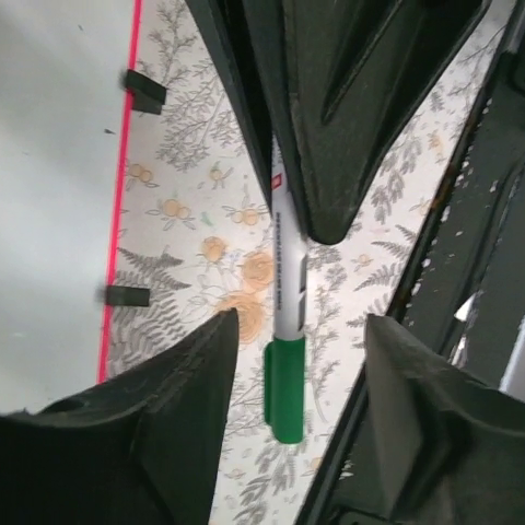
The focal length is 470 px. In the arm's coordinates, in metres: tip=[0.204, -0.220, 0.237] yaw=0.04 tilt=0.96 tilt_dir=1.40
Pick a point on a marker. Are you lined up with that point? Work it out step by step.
Marker: pixel (283, 354)
Going straight down, the gripper lands at: (300, 326)
Error right in the picture ~ -0.005 m
Error up in the picture ~ -0.009 m
Picture right, in the arm's axes = (cos(yaw), sin(yaw)) = (cos(0.04), sin(0.04)) = (0.999, 0.040)
Picture up, in the arm's axes = (-sin(yaw), cos(yaw)) = (-0.040, 0.999)
Move = error right * picture right + error up * picture up = -0.005 * (0.999, 0.040) + (-0.009) * (-0.040, 0.999) = (-0.005, -0.009) m
Goal = tip + move = (0.204, -0.220) + (-0.005, -0.009) = (0.199, -0.229) m
Distance to move = sqrt((-0.005)**2 + (-0.009)**2) = 0.010 m
Lined up (within 0.02 m)? 0.010 < 0.02, so yes
